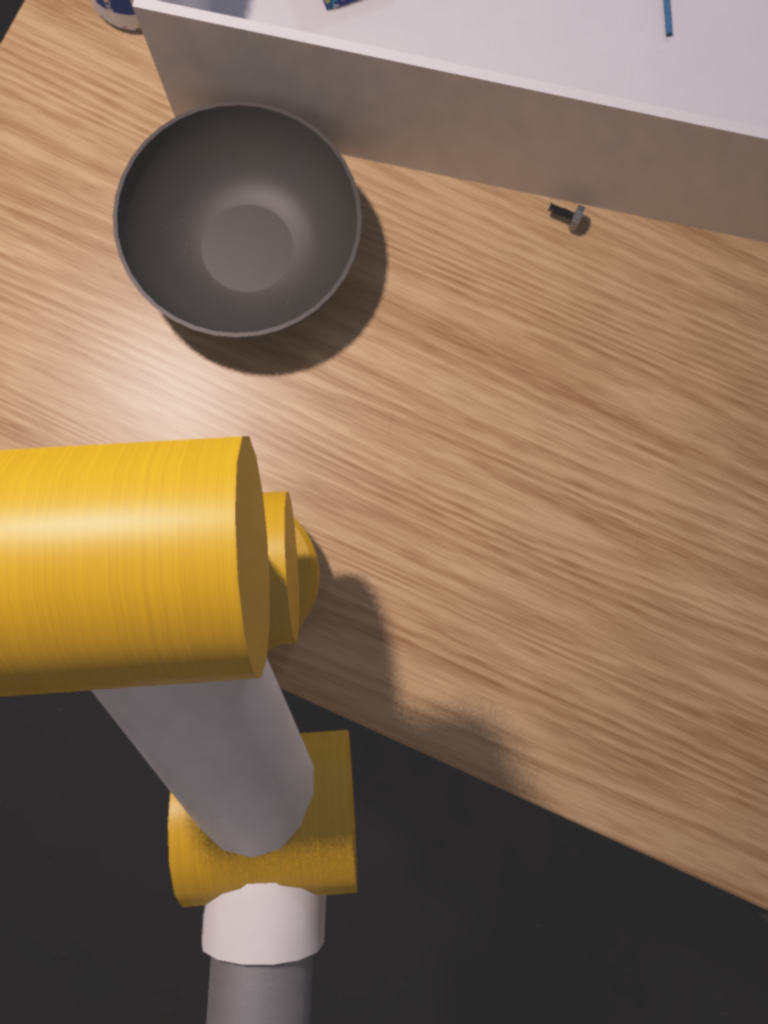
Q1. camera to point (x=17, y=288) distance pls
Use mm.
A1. 594

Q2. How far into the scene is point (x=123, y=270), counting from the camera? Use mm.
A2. 598

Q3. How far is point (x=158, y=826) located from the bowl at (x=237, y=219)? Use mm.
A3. 1050

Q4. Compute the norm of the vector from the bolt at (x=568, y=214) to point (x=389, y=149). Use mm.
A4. 152

